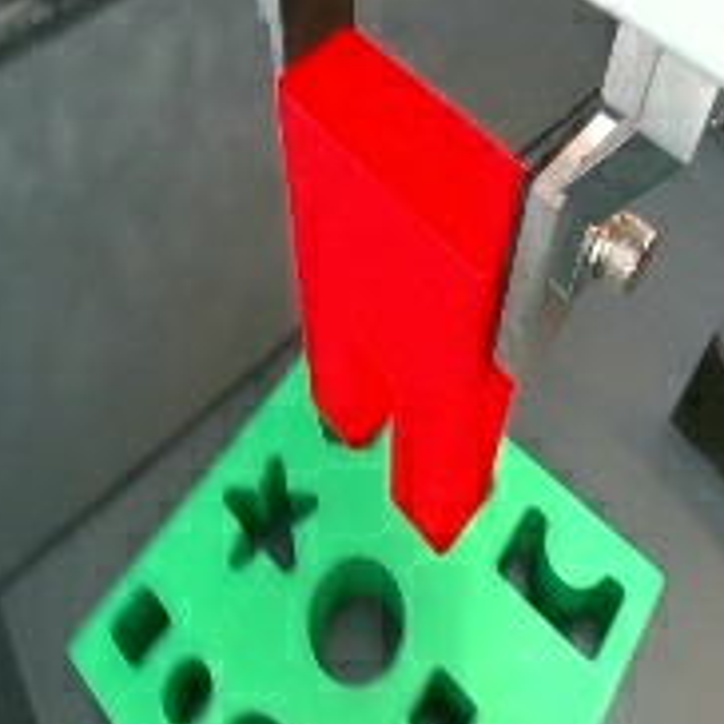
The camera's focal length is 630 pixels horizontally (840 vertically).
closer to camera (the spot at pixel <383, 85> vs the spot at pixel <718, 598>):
spot at pixel <383, 85>
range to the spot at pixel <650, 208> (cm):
52
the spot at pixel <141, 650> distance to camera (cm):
37
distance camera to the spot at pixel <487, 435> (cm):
18
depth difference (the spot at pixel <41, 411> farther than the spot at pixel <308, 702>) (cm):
9
